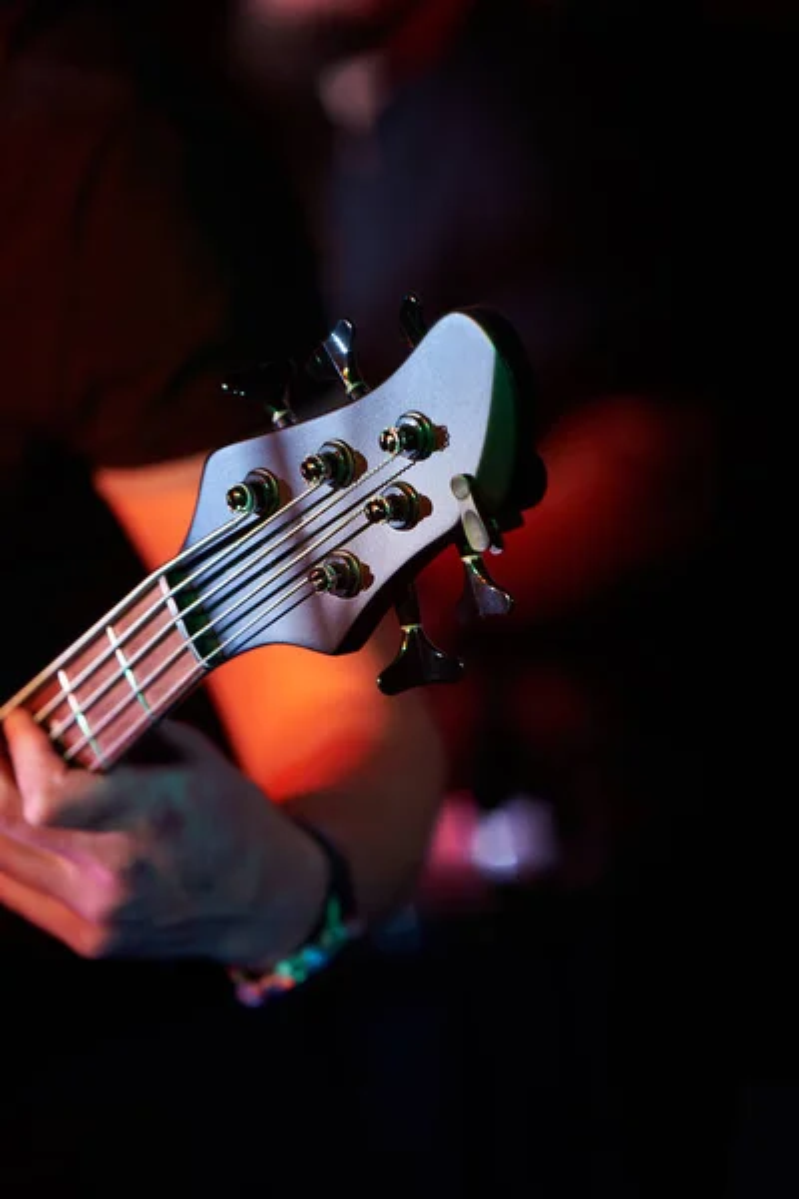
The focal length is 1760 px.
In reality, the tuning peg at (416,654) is 4.2 centimeters wide.
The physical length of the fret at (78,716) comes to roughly 4.9 centimeters.
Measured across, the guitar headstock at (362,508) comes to 12.5 centimeters.
